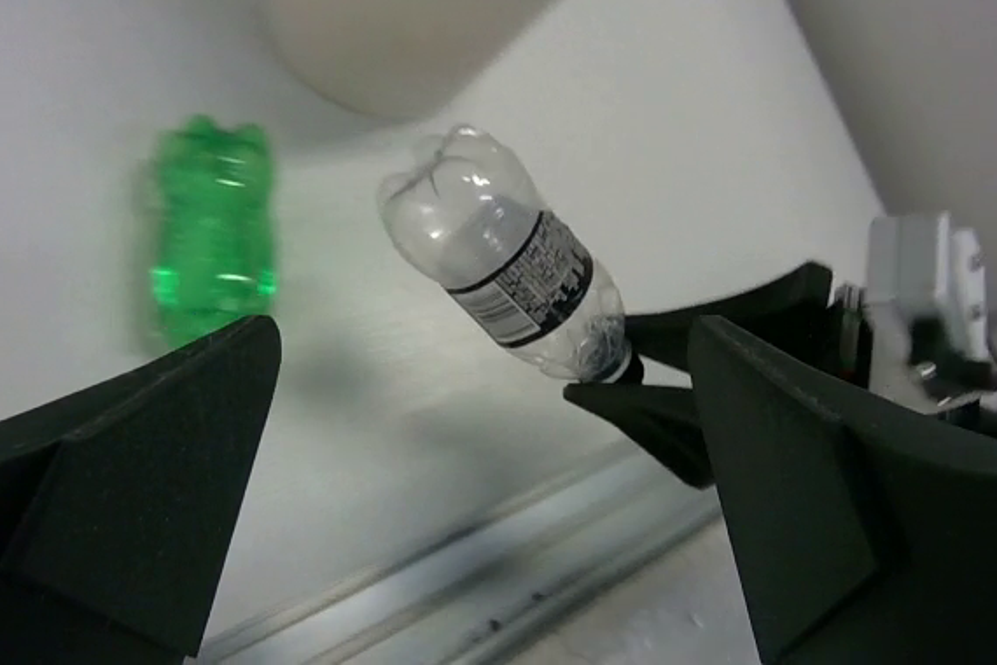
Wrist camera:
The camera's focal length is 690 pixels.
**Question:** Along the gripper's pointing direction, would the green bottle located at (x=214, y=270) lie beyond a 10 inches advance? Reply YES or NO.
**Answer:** NO

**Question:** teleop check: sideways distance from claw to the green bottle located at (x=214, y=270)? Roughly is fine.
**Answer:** 14 centimetres left, approximately.

